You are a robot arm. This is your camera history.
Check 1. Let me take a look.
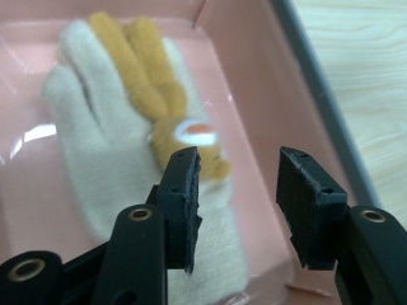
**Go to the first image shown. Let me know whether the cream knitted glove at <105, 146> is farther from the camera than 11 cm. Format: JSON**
{"estimate": true}

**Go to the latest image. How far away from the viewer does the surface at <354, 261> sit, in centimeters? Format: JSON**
{"estimate_cm": 6.6}

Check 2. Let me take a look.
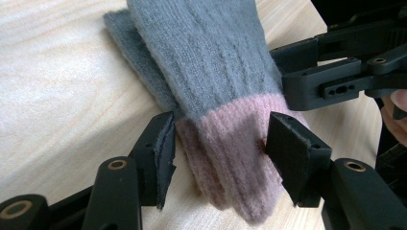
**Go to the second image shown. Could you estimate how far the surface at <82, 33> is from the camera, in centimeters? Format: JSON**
{"estimate_cm": 10.5}

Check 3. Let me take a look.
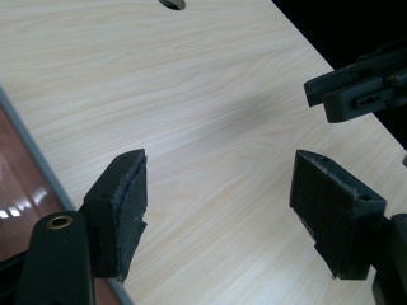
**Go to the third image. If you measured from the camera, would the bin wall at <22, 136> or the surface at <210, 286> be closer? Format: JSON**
{"estimate": "bin wall at <22, 136>"}

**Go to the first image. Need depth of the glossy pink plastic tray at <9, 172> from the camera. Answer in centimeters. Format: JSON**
{"estimate_cm": 17.5}

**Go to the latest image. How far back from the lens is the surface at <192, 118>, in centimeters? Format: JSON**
{"estimate_cm": 33.3}

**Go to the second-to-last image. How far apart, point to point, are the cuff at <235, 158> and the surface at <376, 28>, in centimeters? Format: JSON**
{"estimate_cm": 14.7}

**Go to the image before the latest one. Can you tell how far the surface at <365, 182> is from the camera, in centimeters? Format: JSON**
{"estimate_cm": 5.3}

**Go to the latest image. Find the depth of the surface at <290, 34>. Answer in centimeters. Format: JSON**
{"estimate_cm": 53.5}

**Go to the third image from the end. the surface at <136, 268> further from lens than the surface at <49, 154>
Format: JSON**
{"estimate": false}

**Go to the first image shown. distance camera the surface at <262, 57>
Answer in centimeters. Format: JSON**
{"estimate_cm": 19.6}

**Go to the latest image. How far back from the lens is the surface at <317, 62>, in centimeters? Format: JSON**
{"estimate_cm": 52.4}

